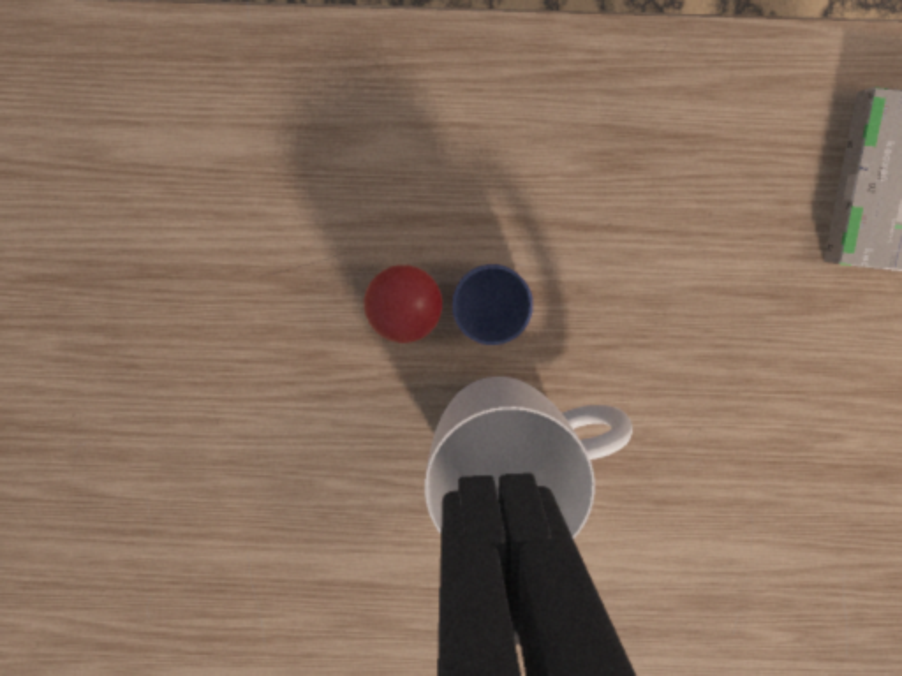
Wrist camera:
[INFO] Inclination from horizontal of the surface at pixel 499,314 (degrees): 0
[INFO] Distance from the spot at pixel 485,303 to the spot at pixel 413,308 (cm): 5.3
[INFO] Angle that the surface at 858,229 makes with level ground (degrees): 0
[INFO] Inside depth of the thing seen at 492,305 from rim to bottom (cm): 2.4
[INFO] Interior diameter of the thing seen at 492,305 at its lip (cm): 3.8
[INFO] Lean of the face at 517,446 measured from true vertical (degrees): 90
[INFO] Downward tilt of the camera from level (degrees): 80
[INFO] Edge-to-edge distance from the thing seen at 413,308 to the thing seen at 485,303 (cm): 0.5
